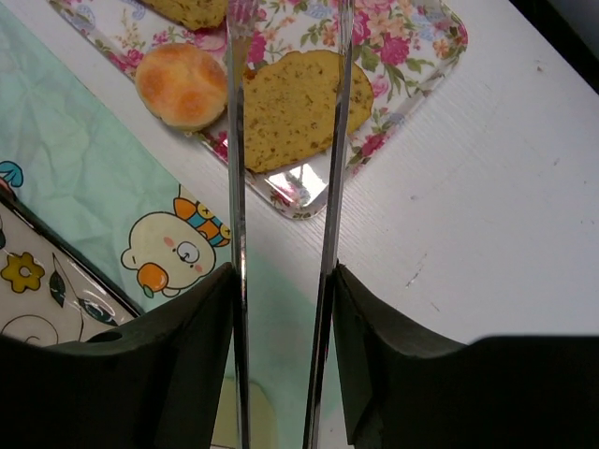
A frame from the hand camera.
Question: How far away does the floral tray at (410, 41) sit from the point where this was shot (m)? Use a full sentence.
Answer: The floral tray at (410, 41) has a depth from the camera of 0.303 m.

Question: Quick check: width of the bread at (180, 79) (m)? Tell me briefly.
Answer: The bread at (180, 79) measures 0.064 m across.

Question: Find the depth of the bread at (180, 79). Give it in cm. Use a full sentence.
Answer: The distance from the camera to the bread at (180, 79) is 25.2 cm.

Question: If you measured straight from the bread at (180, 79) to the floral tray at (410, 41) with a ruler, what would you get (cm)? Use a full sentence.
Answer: The real-world distance between the bread at (180, 79) and the floral tray at (410, 41) is approximately 19.0 cm.

